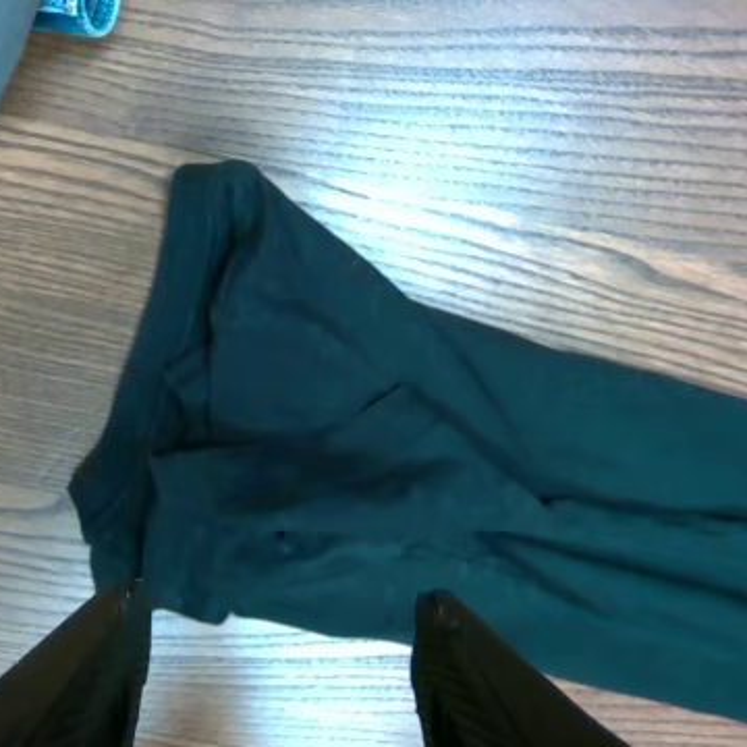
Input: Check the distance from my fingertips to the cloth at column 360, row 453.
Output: 0.211 m
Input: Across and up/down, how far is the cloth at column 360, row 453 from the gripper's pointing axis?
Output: 0.033 m to the right / 0.093 m down
